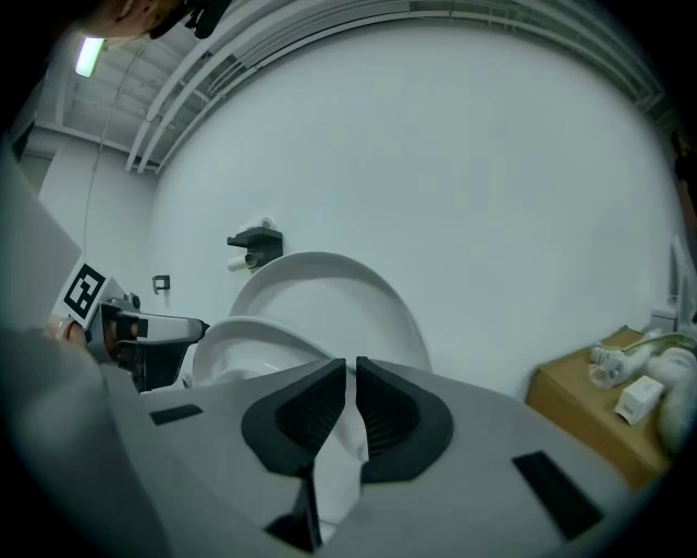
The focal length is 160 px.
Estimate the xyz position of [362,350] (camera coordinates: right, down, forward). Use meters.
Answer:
(0.018, 0.098, 0.214)

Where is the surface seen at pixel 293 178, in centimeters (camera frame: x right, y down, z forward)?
(-18.6, -33.9, 48.9)

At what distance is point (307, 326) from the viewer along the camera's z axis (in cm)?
24.6

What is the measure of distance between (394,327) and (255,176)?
2.392 feet

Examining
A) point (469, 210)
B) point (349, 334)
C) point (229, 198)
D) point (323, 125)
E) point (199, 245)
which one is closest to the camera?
point (349, 334)

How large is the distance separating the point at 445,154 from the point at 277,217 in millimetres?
546

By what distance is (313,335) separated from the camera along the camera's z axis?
242mm

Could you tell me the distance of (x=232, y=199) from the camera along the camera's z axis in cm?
58.4

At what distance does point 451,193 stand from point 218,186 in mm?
980

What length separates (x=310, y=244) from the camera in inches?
18.31

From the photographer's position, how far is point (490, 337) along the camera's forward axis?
0.322 metres

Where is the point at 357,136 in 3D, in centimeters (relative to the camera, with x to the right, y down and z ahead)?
(2.8, -44.7, 42.3)

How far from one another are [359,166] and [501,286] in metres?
0.494

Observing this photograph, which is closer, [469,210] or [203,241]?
[469,210]

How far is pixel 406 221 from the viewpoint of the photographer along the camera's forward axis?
386 mm

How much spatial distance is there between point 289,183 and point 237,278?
39.6 cm

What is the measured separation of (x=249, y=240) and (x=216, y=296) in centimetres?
38.0

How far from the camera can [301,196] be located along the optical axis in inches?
18.82

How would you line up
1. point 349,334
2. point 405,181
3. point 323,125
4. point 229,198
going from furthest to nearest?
point 229,198 → point 323,125 → point 405,181 → point 349,334

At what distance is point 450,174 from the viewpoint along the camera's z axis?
0.349 m

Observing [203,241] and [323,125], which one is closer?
[323,125]

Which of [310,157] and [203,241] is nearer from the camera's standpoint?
[310,157]

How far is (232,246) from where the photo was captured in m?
0.575
